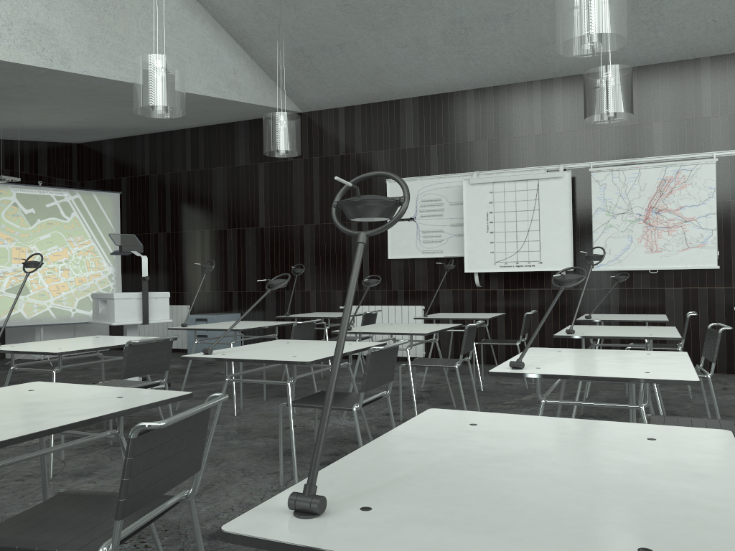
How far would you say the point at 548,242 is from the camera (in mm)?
6919

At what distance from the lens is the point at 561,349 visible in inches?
120

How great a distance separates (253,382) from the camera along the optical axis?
9.86 feet

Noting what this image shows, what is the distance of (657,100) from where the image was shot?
6.74m

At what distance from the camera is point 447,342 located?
7613 millimetres

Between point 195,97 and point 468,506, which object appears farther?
point 195,97

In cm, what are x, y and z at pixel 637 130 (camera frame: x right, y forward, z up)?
(288, 681, 155)

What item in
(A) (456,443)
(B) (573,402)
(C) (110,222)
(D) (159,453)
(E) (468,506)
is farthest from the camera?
(C) (110,222)

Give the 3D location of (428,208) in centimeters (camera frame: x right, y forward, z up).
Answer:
(74, 767, 81)

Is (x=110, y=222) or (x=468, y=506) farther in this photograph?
(x=110, y=222)

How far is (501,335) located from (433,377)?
1268 mm

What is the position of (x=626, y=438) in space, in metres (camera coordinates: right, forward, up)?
(0.55, 1.34, -0.34)

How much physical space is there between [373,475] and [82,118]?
24.7 feet

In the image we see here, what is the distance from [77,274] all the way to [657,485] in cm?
854

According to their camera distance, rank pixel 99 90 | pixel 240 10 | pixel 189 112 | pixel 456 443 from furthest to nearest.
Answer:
pixel 189 112
pixel 240 10
pixel 99 90
pixel 456 443

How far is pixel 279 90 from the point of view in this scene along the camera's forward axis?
796 centimetres

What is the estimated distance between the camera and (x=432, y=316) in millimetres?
6144

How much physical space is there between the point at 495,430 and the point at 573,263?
596 cm

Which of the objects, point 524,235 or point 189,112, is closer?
point 524,235

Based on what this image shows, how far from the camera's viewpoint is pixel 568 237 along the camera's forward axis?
6840 mm

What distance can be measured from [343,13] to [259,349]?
14.8 feet

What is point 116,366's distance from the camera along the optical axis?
25.6 feet

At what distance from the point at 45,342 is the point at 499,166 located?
5.24 m
